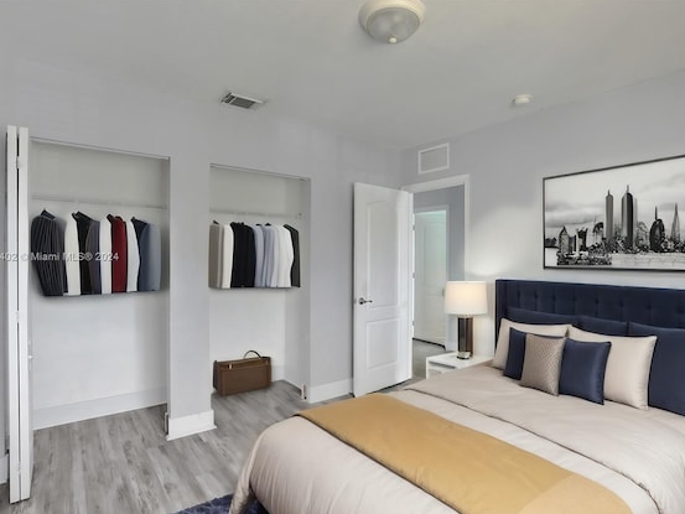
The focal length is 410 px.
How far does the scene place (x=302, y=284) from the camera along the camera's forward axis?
4.02 m

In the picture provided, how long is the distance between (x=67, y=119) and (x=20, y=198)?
0.74 m

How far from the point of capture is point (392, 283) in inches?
169

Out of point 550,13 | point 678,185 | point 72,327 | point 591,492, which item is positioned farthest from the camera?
point 72,327

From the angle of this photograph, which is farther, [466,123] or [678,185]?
[466,123]

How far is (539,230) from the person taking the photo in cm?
326

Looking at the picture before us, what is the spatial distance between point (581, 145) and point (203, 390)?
3.44 m

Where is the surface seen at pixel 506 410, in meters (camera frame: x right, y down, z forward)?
(0.86, 0.81, 2.13)

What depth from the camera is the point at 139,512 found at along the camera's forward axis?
7.32 feet

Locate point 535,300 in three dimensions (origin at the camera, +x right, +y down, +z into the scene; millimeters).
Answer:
(1516, 340, 3166)

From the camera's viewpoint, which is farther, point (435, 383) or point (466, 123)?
point (466, 123)

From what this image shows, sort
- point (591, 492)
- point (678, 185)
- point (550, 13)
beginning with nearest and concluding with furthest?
1. point (591, 492)
2. point (550, 13)
3. point (678, 185)

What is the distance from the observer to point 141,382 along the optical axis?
12.3 feet

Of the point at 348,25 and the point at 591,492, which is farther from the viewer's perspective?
the point at 348,25

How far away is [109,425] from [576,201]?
4.04 m

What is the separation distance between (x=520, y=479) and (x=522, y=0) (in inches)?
80.7

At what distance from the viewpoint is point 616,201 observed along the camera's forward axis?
2796 millimetres

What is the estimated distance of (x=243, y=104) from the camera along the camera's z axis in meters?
3.28

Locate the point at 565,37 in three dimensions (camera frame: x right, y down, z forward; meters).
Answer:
(1.22, -1.20, 2.21)

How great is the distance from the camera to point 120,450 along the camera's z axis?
115 inches

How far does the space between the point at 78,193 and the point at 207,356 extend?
5.69 ft

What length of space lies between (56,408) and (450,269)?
4.69m

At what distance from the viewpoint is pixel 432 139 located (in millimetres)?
4085
